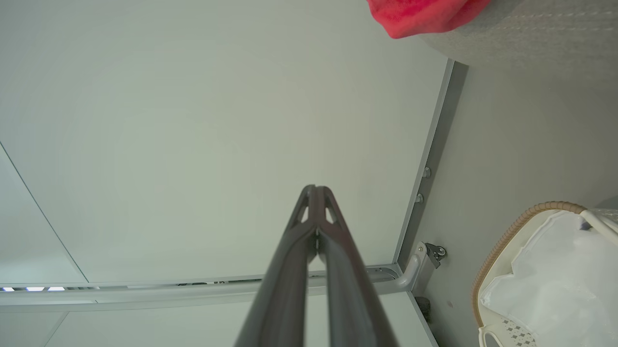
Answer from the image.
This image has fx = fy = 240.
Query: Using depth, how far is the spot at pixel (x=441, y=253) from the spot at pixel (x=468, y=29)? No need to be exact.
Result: 0.69 meters.
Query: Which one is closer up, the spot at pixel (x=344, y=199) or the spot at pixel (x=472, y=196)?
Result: The spot at pixel (x=472, y=196).
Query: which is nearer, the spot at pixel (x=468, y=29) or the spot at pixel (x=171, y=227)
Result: The spot at pixel (x=468, y=29).
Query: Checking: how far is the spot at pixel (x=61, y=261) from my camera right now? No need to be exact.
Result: 0.74 meters.
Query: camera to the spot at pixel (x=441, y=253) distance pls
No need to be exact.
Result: 0.72 meters.
